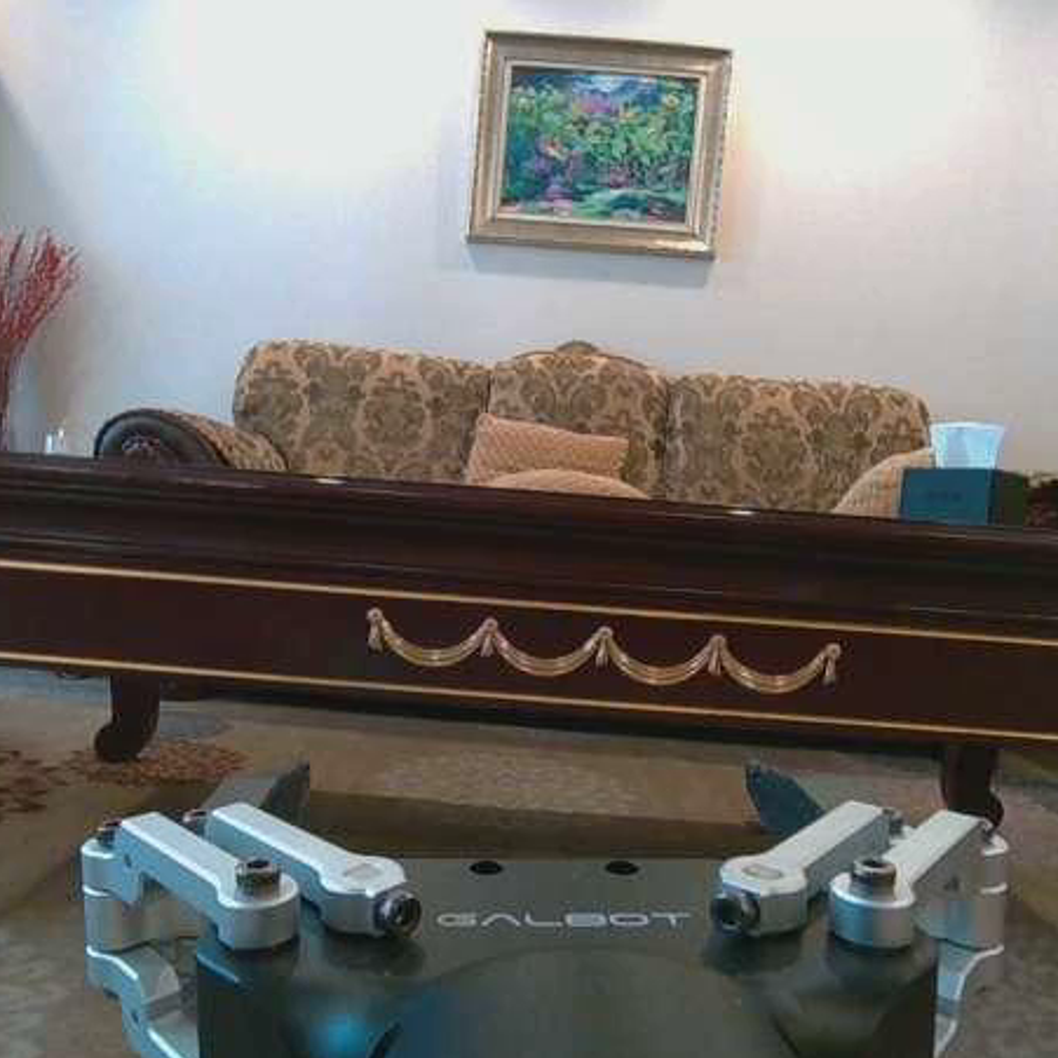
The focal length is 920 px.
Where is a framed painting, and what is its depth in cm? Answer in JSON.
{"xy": [599, 130], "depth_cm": 294.4}
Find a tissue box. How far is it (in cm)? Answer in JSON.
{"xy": [937, 493], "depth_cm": 123.3}
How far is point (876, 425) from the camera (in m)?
2.659
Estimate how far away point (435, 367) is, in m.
2.757
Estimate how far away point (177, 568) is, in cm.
89.1
